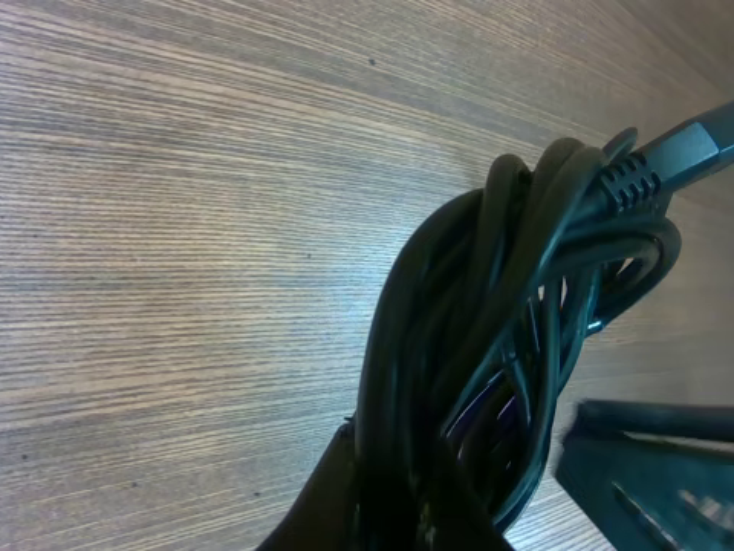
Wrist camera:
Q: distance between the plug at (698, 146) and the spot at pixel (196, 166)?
I get 18.5 cm.

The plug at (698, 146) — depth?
The depth is 12.1 cm.

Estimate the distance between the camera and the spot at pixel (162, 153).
The camera is 21.0 cm from the spot at pixel (162, 153).

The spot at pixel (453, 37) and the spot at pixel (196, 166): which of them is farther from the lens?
I'd go with the spot at pixel (453, 37).

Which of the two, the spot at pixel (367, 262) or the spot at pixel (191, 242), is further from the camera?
The spot at pixel (367, 262), I'd say.

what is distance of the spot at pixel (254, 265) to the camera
Estimated at 23.7 cm.

